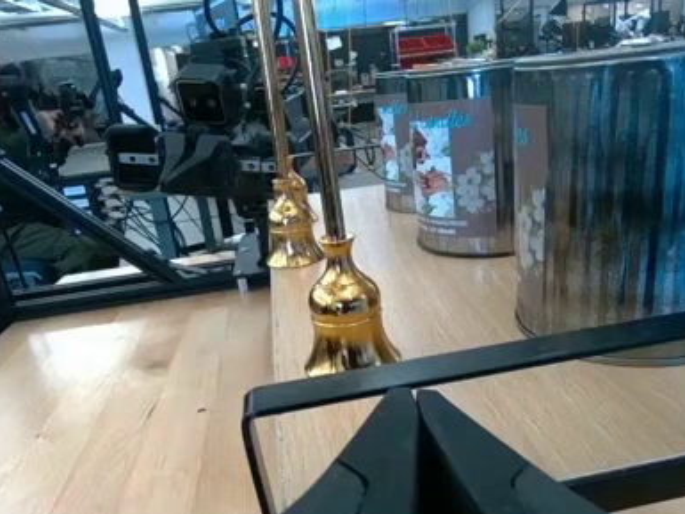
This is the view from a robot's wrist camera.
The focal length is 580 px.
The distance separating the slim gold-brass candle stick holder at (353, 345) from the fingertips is 0.08 meters.
